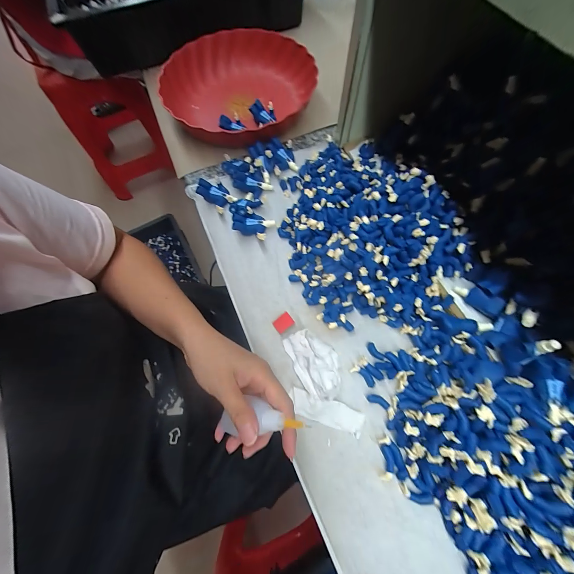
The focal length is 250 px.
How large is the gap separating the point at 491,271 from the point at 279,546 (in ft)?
1.92

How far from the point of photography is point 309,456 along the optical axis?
0.26 metres

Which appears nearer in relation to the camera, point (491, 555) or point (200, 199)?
point (491, 555)

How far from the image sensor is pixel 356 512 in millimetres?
235

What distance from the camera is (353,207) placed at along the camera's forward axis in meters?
0.30

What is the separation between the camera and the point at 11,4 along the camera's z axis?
2.293ft

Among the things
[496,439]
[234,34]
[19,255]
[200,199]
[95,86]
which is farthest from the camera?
[95,86]

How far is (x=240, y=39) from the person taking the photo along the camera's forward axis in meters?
0.43

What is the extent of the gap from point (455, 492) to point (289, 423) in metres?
0.16

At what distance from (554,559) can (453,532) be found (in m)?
0.07

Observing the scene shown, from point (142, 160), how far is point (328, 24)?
1.08 meters

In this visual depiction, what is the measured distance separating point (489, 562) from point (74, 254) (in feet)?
1.48

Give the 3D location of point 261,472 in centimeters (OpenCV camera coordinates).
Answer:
(-3.6, 25.5, 34.4)

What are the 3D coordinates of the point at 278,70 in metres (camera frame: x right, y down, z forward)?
(-0.016, -0.392, 0.455)

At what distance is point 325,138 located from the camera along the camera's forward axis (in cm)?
40.0

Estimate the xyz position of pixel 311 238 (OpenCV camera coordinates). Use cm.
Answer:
(3.1, -6.3, 32.1)

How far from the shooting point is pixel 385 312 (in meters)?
0.29

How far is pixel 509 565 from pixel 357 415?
14.7 centimetres

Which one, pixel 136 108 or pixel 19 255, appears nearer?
pixel 19 255

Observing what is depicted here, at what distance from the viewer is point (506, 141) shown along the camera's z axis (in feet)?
0.87

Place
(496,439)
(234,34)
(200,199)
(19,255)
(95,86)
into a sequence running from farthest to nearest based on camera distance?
1. (95,86)
2. (234,34)
3. (200,199)
4. (496,439)
5. (19,255)

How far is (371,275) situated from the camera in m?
0.28
